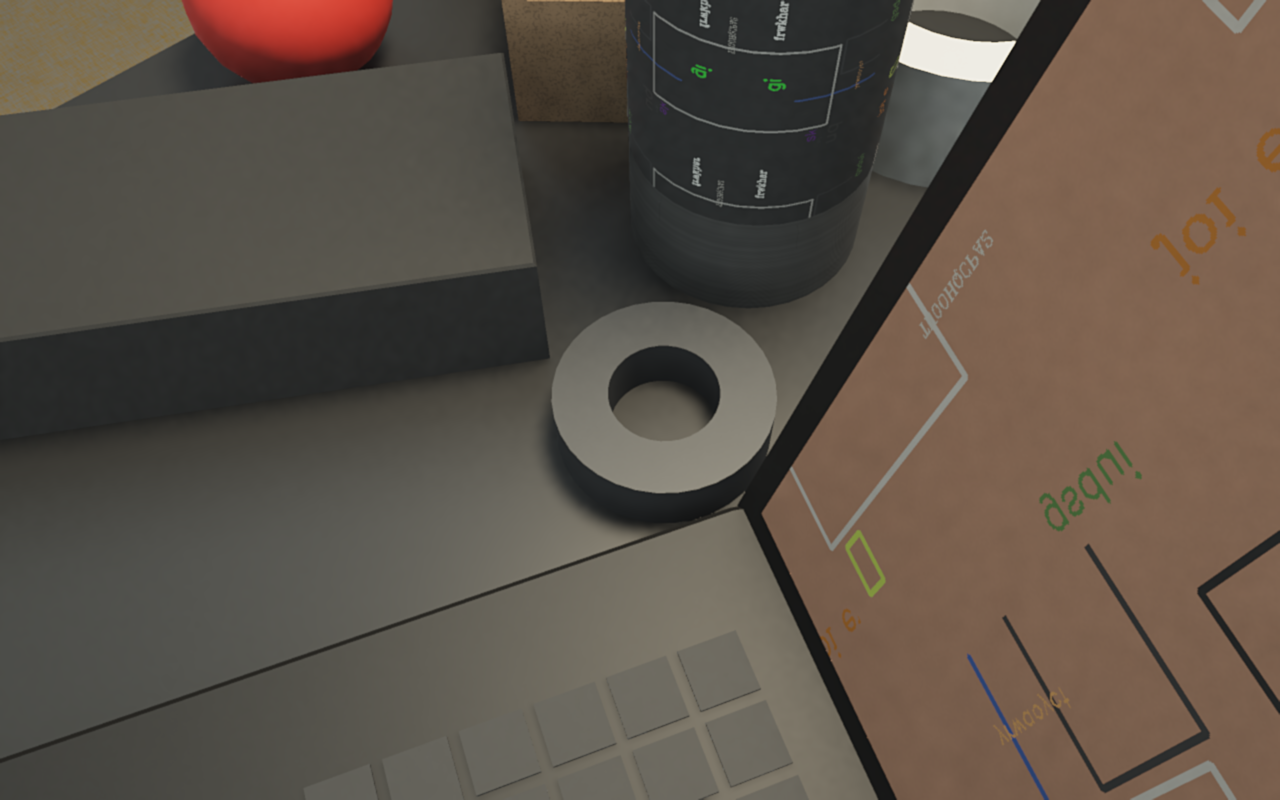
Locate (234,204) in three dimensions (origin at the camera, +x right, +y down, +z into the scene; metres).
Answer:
(-0.115, -0.056, 0.306)

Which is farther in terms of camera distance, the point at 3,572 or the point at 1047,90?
the point at 3,572

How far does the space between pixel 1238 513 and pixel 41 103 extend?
6.281 feet

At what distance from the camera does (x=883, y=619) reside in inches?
9.40

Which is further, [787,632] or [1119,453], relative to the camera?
[787,632]

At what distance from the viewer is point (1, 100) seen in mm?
1699

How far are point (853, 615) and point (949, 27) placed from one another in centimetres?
26.1

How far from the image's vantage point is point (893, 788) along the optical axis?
246mm

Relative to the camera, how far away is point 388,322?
30.4cm

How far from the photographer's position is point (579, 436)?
297mm

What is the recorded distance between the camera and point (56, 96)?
1703 millimetres

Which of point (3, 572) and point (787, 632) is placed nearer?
point (787, 632)

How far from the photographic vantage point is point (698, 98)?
27.5 cm

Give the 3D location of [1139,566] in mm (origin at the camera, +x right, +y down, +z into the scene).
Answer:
(79, 26, 171)

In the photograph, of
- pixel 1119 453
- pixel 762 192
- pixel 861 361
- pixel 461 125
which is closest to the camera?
pixel 1119 453

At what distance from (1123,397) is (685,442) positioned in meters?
0.143

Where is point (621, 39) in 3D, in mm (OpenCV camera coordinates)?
(-6, -119, 355)

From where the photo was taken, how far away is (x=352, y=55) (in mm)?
372

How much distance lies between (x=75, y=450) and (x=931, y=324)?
251mm

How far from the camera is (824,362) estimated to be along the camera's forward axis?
24.5 centimetres

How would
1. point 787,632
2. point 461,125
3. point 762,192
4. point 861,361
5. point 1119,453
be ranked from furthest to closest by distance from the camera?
point 461,125 → point 762,192 → point 787,632 → point 861,361 → point 1119,453

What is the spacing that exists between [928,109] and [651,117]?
0.101 meters

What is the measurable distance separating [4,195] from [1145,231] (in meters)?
0.299
